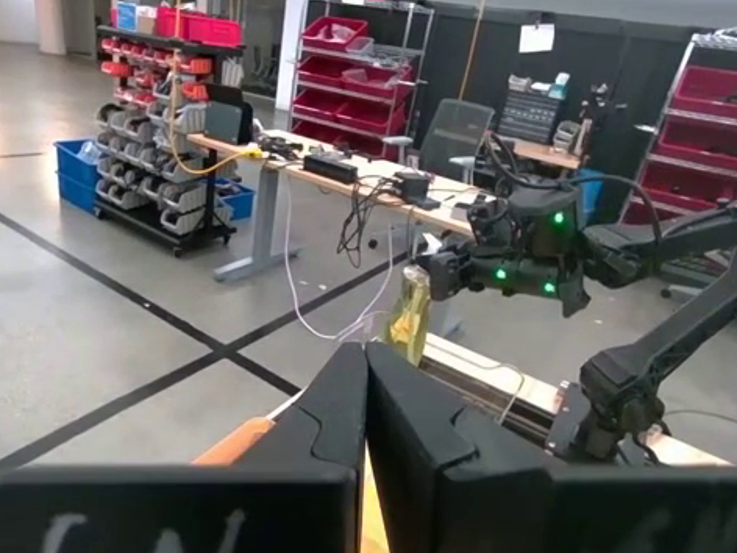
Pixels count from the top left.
Query: Next: the surface at x=263, y=72 or the surface at x=425, y=274, which is closer to the camera?
Result: the surface at x=425, y=274
Query: Who is nearer to the camera, the surface at x=133, y=347 or the surface at x=150, y=110?
Result: the surface at x=133, y=347
Query: Depth comparison between the surface at x=592, y=264 and the surface at x=256, y=371: which is farther?
Result: the surface at x=256, y=371
